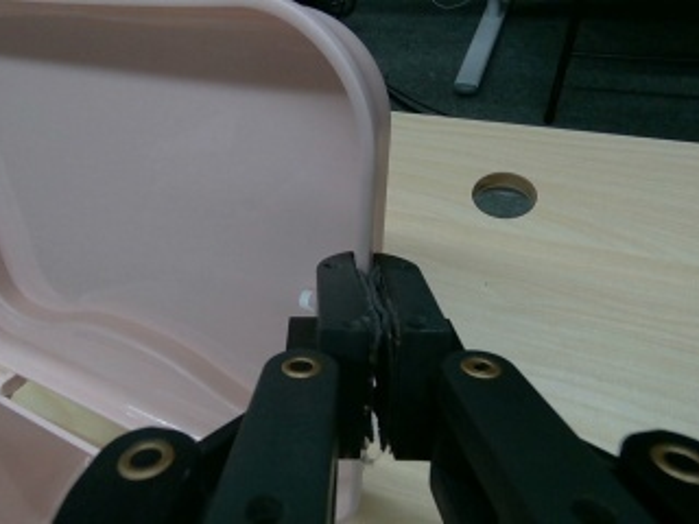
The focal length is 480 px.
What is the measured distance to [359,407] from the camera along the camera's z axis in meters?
0.083

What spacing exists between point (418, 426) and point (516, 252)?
11.94 inches

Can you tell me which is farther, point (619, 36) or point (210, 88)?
point (619, 36)

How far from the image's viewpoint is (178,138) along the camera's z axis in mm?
172

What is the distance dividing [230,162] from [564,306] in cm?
25.9

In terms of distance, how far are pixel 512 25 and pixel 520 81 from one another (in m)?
0.292

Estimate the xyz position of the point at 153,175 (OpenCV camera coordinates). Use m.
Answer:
(-0.076, -0.034, 0.181)

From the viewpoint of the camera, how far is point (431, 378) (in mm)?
80

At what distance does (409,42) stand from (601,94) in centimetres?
62.3

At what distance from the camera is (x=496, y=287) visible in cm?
34.7

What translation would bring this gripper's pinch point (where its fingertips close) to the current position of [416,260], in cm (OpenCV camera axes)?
(4.8, -0.7, 25.7)

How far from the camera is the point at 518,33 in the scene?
5.021 ft

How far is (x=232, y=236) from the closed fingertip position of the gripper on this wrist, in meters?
0.081

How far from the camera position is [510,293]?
13.49 inches

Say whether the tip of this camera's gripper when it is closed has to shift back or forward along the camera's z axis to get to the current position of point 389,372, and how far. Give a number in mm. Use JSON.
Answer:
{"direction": "back", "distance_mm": 30}

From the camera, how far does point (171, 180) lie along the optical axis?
17.9cm

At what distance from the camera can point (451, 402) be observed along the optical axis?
0.071m

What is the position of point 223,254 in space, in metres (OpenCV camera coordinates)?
(-0.049, -0.003, 0.181)

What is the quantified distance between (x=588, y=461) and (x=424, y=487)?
250 millimetres

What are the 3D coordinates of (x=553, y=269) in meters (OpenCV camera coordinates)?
(0.146, 0.006, 0.348)

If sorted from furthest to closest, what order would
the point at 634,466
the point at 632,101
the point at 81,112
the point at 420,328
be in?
the point at 632,101 > the point at 81,112 > the point at 420,328 > the point at 634,466

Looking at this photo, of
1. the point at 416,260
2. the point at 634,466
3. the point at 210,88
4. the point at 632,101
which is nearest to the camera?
the point at 634,466

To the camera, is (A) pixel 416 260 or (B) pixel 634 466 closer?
(B) pixel 634 466

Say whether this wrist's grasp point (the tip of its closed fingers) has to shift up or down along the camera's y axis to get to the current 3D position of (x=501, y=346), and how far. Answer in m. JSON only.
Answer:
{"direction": "down", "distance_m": 0.050}

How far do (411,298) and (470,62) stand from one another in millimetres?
1516

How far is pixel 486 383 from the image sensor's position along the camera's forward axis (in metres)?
0.071

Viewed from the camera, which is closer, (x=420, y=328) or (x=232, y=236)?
(x=420, y=328)
